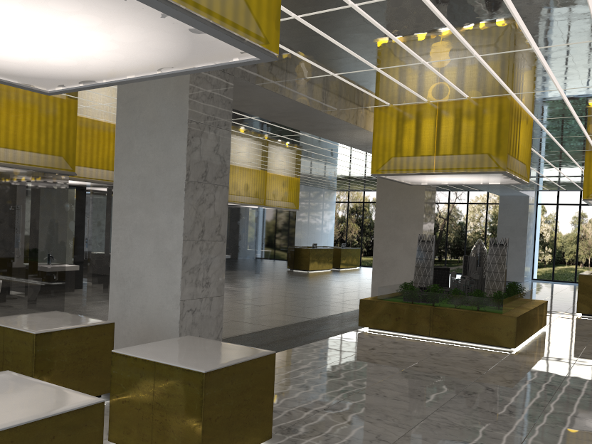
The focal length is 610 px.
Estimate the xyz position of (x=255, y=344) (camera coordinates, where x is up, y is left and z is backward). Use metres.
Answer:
(-2.76, 0.92, -13.84)

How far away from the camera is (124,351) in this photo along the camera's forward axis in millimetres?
6583

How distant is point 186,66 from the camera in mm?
5847

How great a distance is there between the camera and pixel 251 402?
6933 mm

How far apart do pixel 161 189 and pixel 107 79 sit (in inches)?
158

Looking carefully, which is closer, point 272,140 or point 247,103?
point 247,103

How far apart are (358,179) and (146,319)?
3049 centimetres

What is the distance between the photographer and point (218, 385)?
20.6ft

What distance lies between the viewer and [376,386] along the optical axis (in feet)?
36.1

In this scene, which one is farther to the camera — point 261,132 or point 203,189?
point 261,132

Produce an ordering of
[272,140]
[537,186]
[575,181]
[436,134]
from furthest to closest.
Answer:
[537,186]
[575,181]
[272,140]
[436,134]

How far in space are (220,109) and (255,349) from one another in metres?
5.00

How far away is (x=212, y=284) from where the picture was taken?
10.8 meters

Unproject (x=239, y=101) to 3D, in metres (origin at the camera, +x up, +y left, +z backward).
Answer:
(2.62, 1.22, -13.43)

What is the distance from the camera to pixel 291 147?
25.1m

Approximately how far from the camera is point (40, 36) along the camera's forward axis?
4.78 m

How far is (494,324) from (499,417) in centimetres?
628

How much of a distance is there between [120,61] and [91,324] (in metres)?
4.11

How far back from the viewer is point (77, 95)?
49.7ft

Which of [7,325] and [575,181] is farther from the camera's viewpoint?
[575,181]

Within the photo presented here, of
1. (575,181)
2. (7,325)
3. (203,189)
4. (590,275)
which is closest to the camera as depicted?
(7,325)

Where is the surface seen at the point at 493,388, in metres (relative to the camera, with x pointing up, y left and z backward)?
(-2.93, -3.31, -11.75)

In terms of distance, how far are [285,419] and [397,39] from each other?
6704 millimetres
